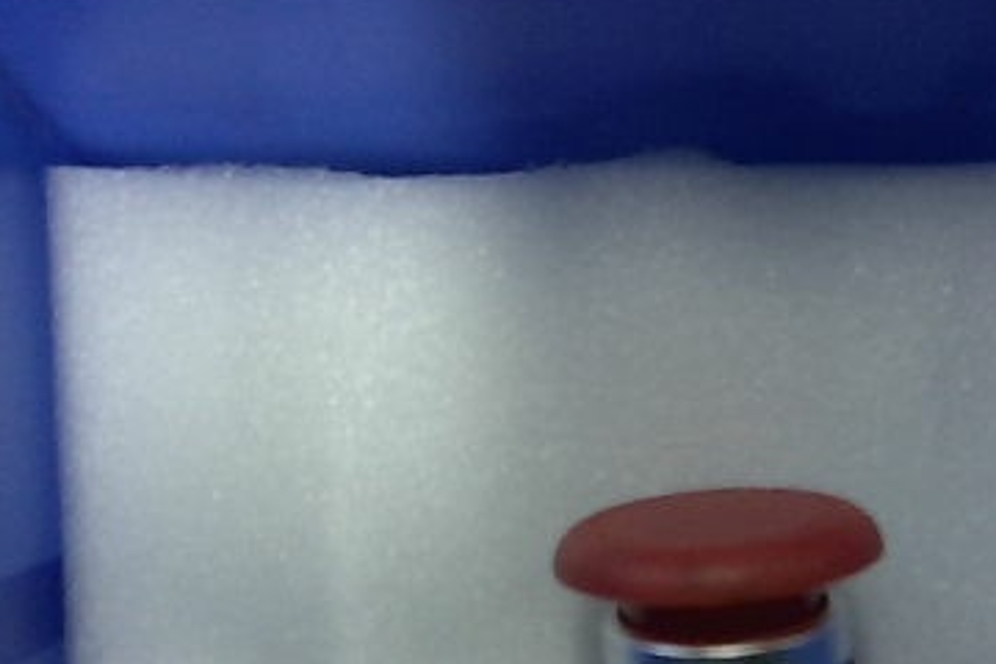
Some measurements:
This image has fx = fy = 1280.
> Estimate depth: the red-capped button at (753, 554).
Approximately 0.140 metres.
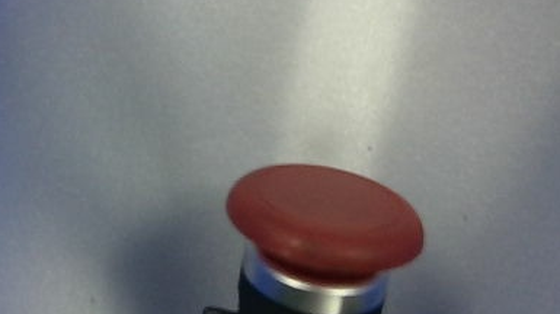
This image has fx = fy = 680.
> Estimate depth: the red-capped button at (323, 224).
Approximately 0.132 metres.
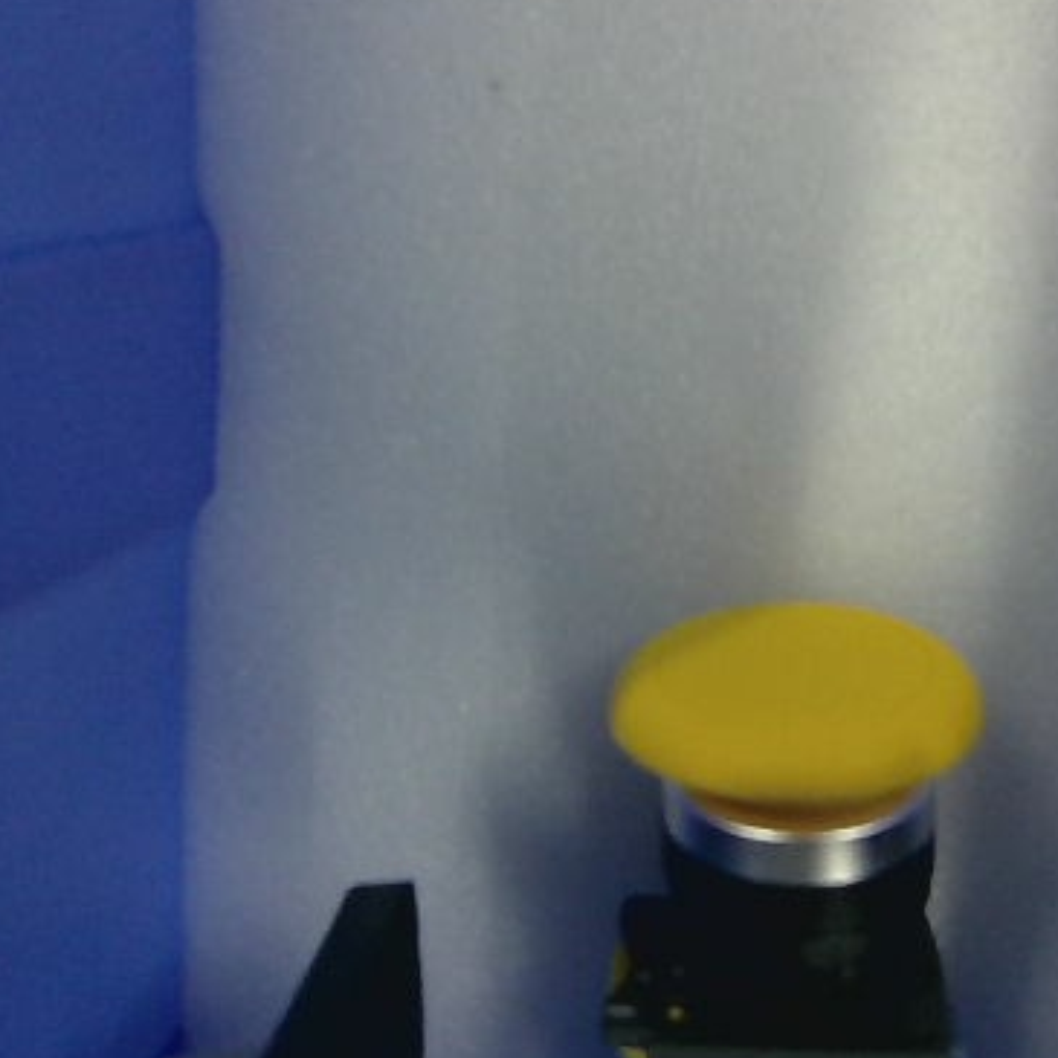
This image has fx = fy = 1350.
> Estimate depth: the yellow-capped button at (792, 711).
Approximately 0.141 metres.
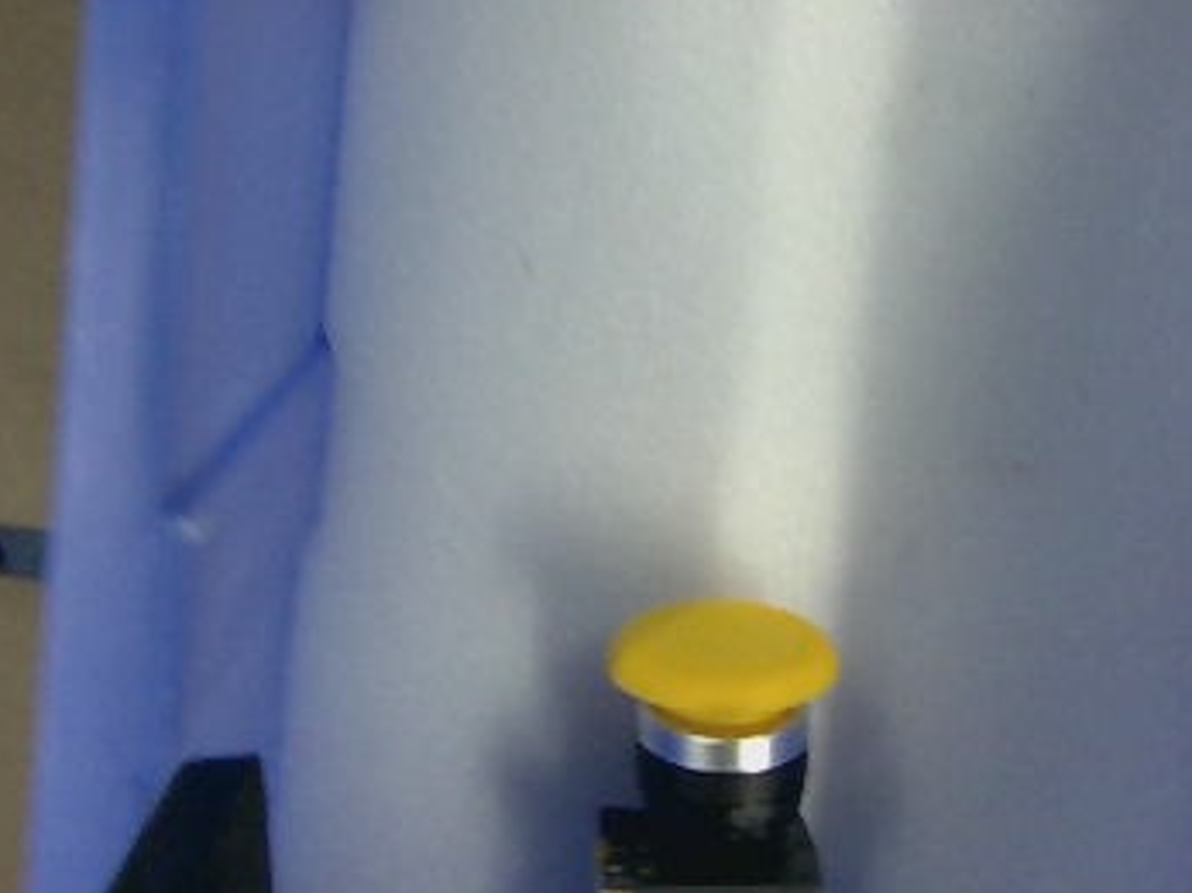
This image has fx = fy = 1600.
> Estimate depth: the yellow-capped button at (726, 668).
Approximately 0.267 metres.
